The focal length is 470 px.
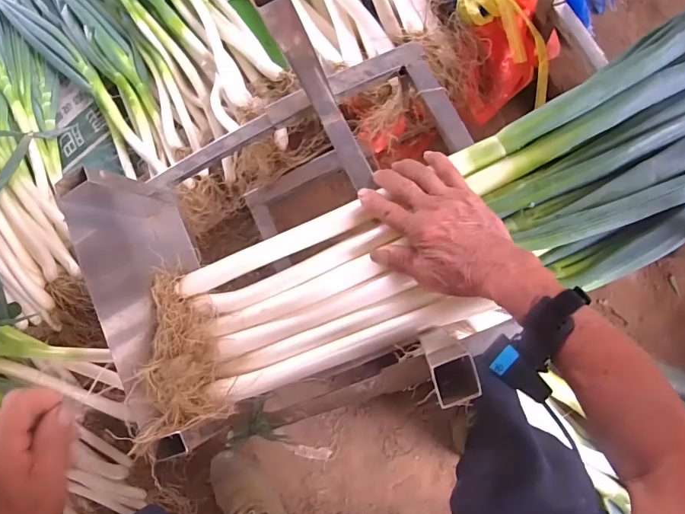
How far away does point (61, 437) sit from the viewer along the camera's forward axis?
256mm

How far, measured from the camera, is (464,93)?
0.599 m

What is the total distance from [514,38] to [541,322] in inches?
16.52

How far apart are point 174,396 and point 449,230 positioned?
0.294 meters

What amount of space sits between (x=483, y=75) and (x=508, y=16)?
9.9cm

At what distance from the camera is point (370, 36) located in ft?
2.133

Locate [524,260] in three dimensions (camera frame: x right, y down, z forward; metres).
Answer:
(0.163, -0.002, 0.393)

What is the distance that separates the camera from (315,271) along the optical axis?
0.489m

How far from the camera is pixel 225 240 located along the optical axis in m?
0.742

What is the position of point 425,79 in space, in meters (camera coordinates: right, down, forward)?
(0.105, -0.201, 0.506)

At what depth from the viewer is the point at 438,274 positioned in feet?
1.370

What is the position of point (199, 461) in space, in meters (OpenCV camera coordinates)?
(-0.221, 0.332, 0.682)

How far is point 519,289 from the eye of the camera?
0.379 meters

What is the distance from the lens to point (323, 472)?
674mm

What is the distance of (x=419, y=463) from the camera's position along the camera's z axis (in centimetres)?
66.5
